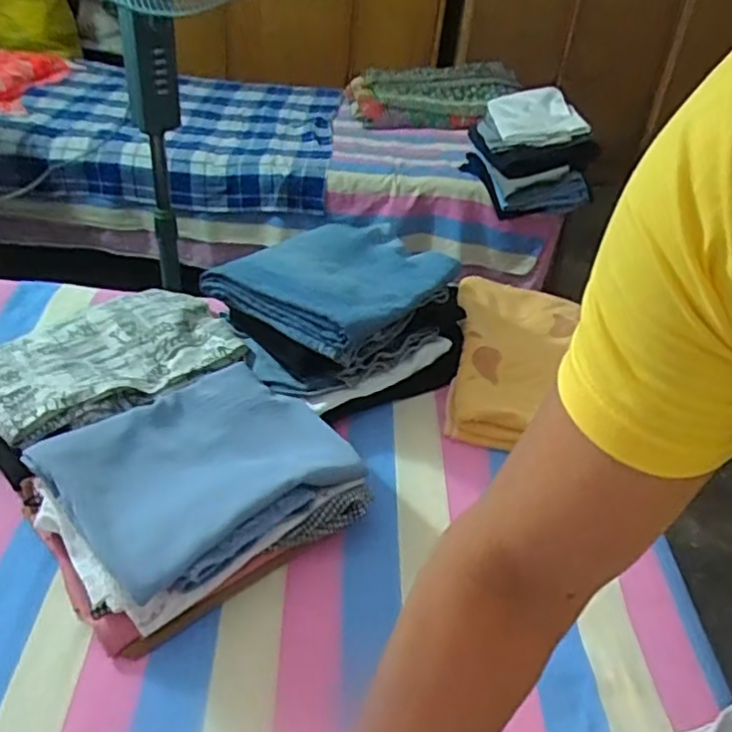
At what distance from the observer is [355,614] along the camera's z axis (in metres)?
0.626

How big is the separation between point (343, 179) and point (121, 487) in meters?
1.090

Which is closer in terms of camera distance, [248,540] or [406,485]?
[248,540]

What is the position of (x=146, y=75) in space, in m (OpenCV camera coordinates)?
(-0.361, -0.478, 1.095)

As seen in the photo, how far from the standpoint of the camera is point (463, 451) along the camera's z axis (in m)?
0.755

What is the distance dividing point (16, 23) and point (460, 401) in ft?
6.588

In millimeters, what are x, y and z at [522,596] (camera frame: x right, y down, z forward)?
(73, 108, 311)

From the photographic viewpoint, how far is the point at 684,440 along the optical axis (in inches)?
9.70

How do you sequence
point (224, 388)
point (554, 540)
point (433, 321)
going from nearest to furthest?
1. point (554, 540)
2. point (224, 388)
3. point (433, 321)

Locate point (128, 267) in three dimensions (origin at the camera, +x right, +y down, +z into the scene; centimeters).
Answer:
(-62.3, -25.7, 174.4)

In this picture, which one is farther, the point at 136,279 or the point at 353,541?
the point at 136,279

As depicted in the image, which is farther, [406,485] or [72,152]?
[72,152]

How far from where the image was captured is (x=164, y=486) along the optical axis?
0.635 meters

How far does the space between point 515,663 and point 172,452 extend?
44.5cm

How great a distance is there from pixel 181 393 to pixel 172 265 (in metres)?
0.805

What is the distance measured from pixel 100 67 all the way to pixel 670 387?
6.889 ft

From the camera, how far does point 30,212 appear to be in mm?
1521

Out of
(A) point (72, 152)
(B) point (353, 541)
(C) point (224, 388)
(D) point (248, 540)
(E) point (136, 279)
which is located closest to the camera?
(D) point (248, 540)

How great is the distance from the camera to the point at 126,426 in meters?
0.682

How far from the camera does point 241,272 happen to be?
793mm

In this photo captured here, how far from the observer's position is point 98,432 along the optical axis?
66.5 cm

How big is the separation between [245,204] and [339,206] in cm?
22.2

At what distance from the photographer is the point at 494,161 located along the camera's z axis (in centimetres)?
151.7
